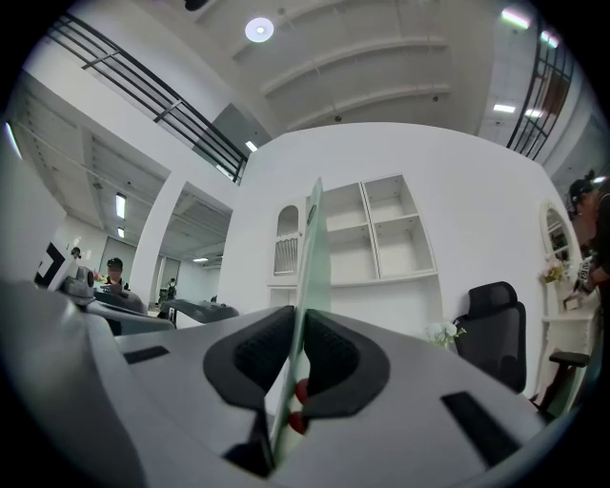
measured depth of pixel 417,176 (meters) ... 0.95
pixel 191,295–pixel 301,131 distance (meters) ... 6.41
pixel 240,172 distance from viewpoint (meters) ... 2.45
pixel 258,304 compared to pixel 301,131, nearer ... pixel 258,304
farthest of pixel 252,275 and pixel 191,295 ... pixel 191,295
